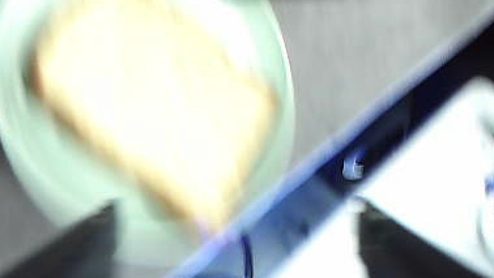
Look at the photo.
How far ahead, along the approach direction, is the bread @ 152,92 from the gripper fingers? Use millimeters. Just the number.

186

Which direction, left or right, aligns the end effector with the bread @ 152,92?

left

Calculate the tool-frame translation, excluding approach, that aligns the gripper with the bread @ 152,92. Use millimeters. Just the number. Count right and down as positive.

-46, 37

